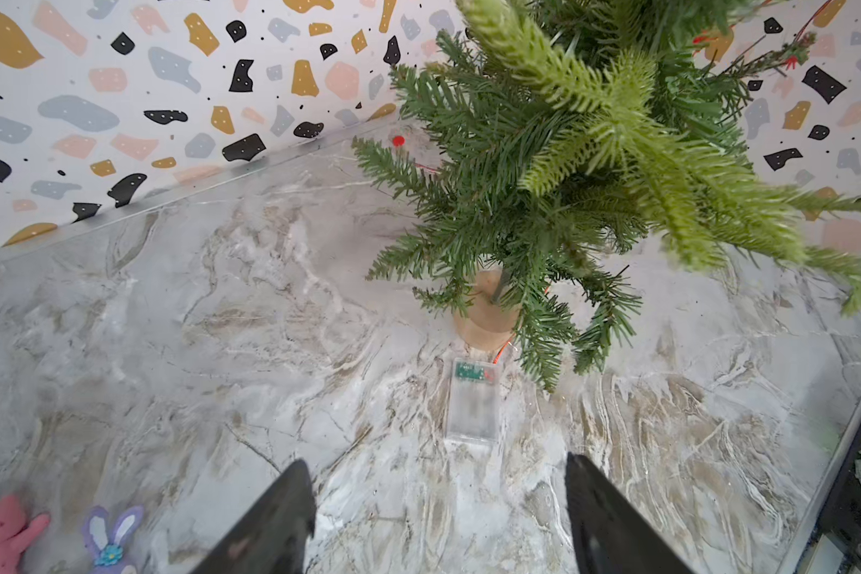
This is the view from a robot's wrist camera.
**Question:** Estimate how much forward motion is left before the fingertips come level with the purple plush bunny at (105, 542).
[a] 4 in
[b] 12 in
[c] 7 in
**Answer:** a

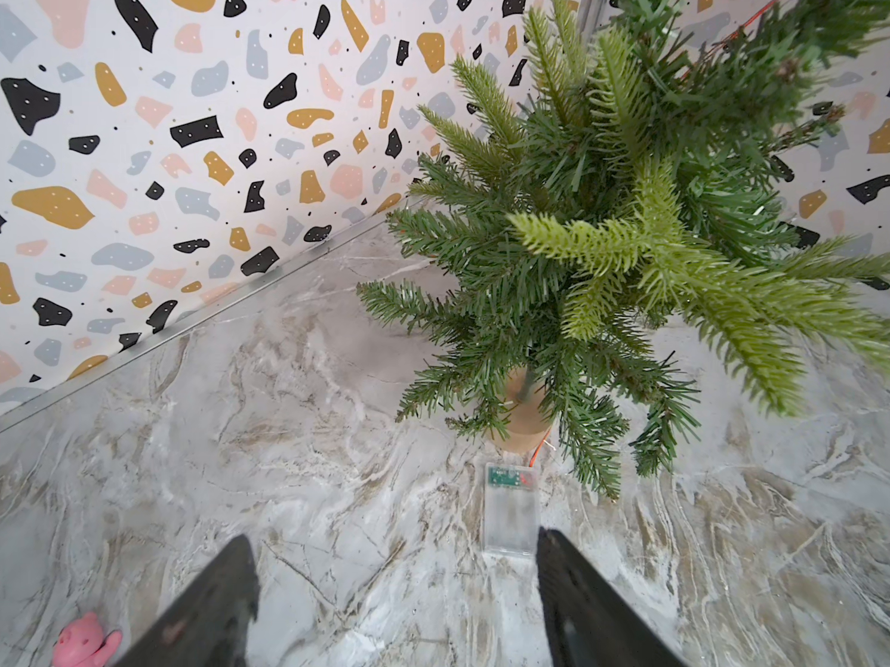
**Question:** Estimate how much forward motion is left before the fingertips come level with the pink bear toy at (77, 642).
[a] 2 in
[b] 7 in
[c] 3 in
[d] 5 in
**Answer:** d

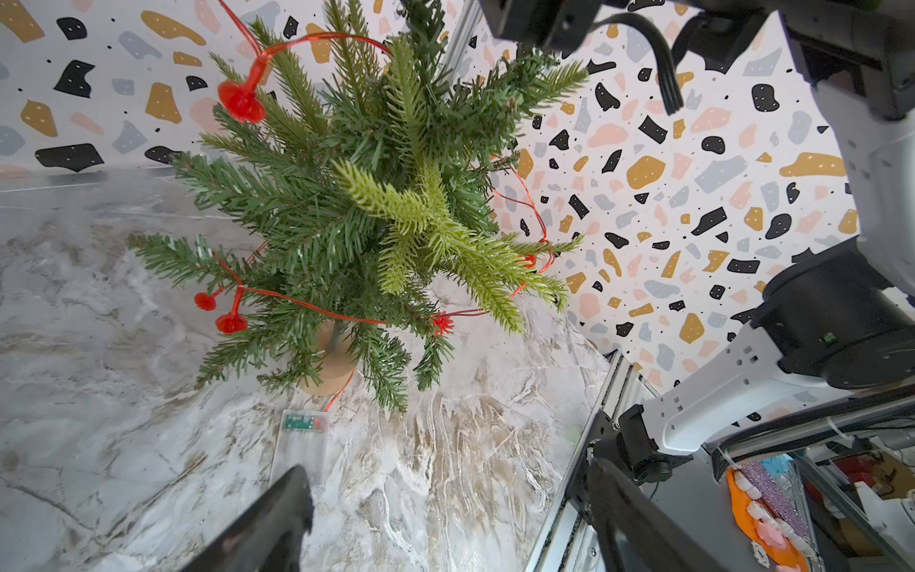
**Question:** Estimate how much forward motion is left before the fingertips come level with the tan pot at (331, 384).
[a] 9 in
[b] 18 in
[c] 36 in
**Answer:** a

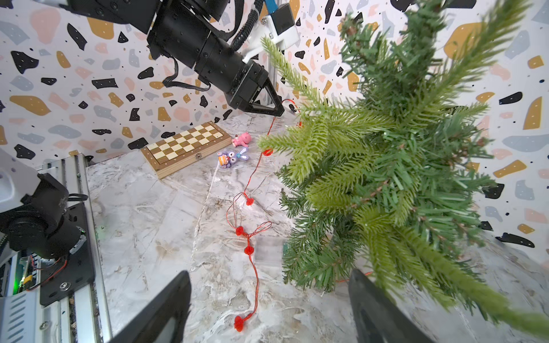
**Question:** Estimate how much forward motion is left before the fingertips come level with the tree at (382, 182).
**Answer:** 3 in

